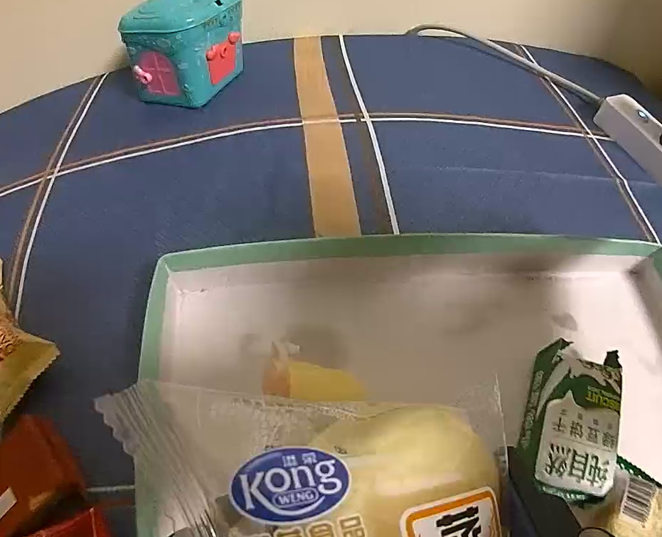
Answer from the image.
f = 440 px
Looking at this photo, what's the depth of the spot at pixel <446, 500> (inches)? Around 3.0 in.
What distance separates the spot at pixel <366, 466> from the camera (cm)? I'd say 7.6 cm.
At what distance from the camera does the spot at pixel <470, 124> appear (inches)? Somewhere near 12.5 in.
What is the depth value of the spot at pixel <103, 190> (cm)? I'd say 27.4 cm.
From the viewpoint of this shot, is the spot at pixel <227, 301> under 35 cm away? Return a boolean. true
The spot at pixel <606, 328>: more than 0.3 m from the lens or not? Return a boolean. false
